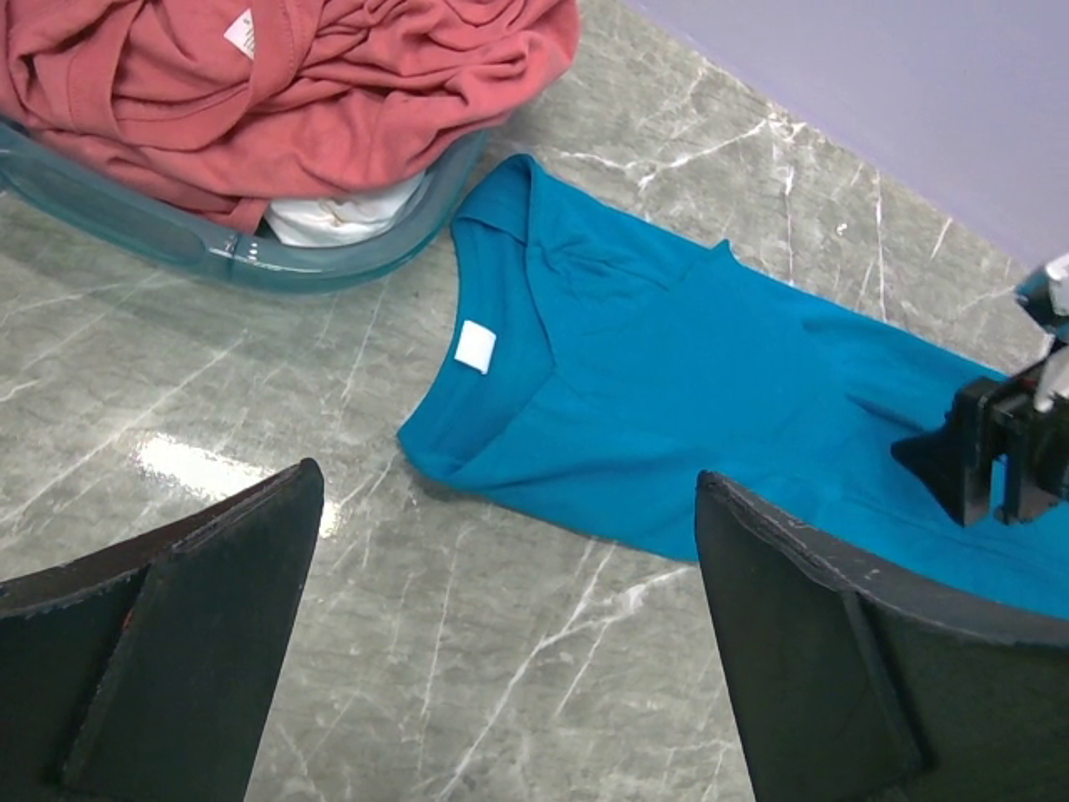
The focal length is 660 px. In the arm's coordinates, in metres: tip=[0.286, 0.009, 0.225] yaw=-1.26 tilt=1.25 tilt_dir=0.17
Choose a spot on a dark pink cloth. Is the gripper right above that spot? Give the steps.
Dark pink cloth: at (354, 92)
Where the gripper would land: (363, 565)
Gap right in the image ≈ -0.036 m
Gap up in the image ≈ 0.231 m
Image right, in the arm's axes = (cos(yaw), sin(yaw)) = (cos(-1.26), sin(-1.26)) = (0.306, -0.952)
Image up, in the arm's axes = (-sin(yaw), cos(yaw)) = (0.952, 0.306)
Move = gap right × image right + gap up × image up = -0.036 × (0.306, -0.952) + 0.231 × (0.952, 0.306) = (0.209, 0.105) m
Goal = tip + move = (0.286, 0.009) + (0.209, 0.105) = (0.495, 0.114) m
Length of the move = √(0.209² + 0.105²) = 0.234 m
Lined up (within 0.02 m)? 0.234 ≥ 0.02, so no
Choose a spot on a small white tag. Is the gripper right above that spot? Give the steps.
Small white tag: at (476, 341)
Where the gripper would land: (363, 565)
Gap right in the image ≈ 0.053 m
Gap up in the image ≈ 0.131 m
Image right, in the arm's axes = (cos(yaw), sin(yaw)) = (cos(-1.26), sin(-1.26)) = (0.306, -0.952)
Image up, in the arm's axes = (-sin(yaw), cos(yaw)) = (0.952, 0.306)
Move = gap right × image right + gap up × image up = 0.053 × (0.306, -0.952) + 0.131 × (0.952, 0.306) = (0.141, -0.010) m
Goal = tip + move = (0.286, 0.009) + (0.141, -0.010) = (0.427, -0.001) m
Length of the move = √(0.141² + (-0.010)²) = 0.141 m
Lined up (within 0.02 m)? 0.141 ≥ 0.02, so no
